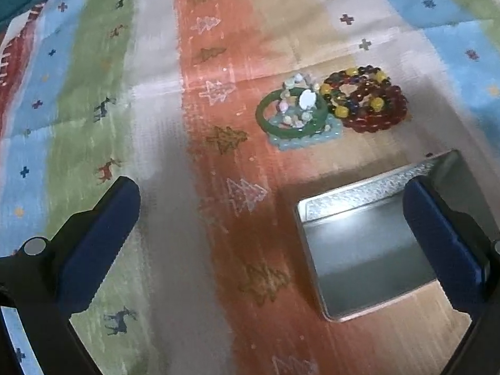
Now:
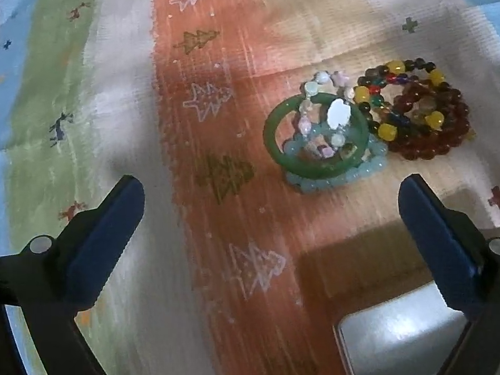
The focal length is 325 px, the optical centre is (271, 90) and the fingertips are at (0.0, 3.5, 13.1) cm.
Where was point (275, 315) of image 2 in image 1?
[257, 230]
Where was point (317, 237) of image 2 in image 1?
[289, 178]
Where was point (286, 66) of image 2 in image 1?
[273, 72]
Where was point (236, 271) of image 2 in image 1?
[230, 196]
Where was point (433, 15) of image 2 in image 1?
[384, 37]
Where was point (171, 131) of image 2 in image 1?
[190, 110]
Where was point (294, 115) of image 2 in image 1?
[277, 102]
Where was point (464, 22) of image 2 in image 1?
[408, 41]
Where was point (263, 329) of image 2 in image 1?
[247, 240]
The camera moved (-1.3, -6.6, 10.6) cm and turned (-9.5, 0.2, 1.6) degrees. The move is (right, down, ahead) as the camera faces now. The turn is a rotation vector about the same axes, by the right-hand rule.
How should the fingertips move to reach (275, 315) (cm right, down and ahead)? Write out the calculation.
In image 1: (257, 230)
Lens distortion: too large to triangulate
Depth ≈ 17.0 cm
Right of the camera ≈ 0.3 cm
Down from the camera ≈ 14.3 cm
From the fingertips = (right, down, depth) − fingertips = (0.3, 14.3, 17.0) − (0.0, 3.5, 13.1) = (0.3, 10.8, 3.9) cm
Would closing now pinch that exact spot? no
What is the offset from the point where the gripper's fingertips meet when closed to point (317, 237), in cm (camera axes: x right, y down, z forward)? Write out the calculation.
In image 1: (289, 178)
Lens distortion: too large to triangulate
Depth ≈ 19.9 cm
Right of the camera ≈ 3.1 cm
Down from the camera ≈ 9.8 cm
From the fingertips = (right, down, depth) − fingertips = (3.1, 9.8, 19.9) − (0.0, 3.5, 13.1) = (3.1, 6.3, 6.8) cm
Would closing now pinch that exact spot? no
